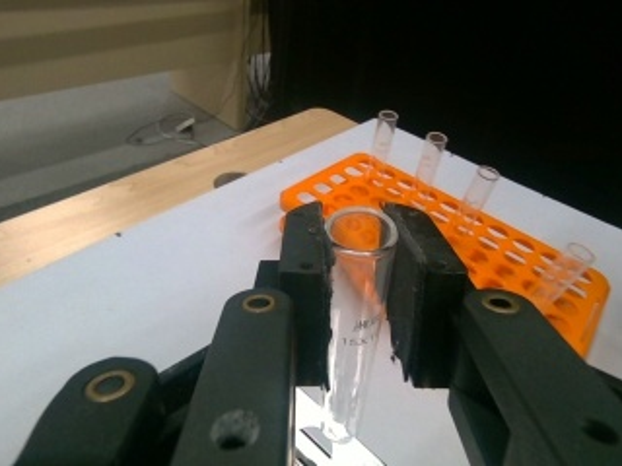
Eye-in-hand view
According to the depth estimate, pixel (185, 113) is 2.02 metres from the camera.
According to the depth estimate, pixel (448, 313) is 0.08 metres from the camera.
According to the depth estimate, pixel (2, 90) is 1.23 metres from the camera.
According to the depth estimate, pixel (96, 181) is 1.53 metres from the camera.
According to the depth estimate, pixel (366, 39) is 1.26 metres from the camera.
